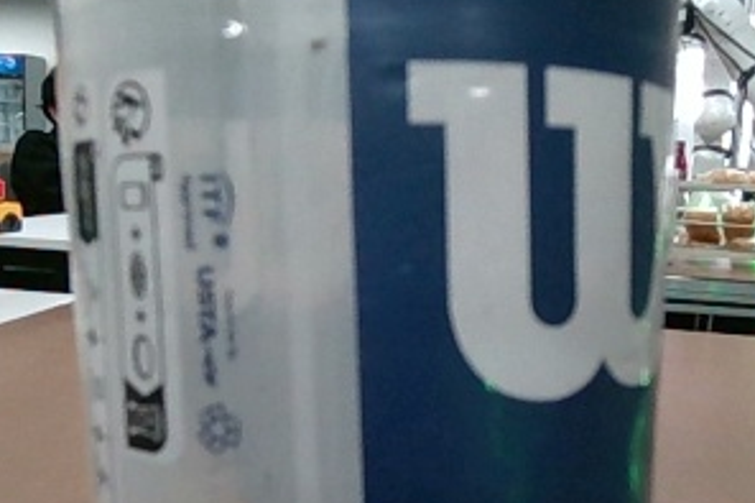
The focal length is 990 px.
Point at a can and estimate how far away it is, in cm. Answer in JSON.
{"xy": [376, 386], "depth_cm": 8.8}
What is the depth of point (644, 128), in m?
0.093
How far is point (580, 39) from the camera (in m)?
0.087
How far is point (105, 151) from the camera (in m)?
0.091
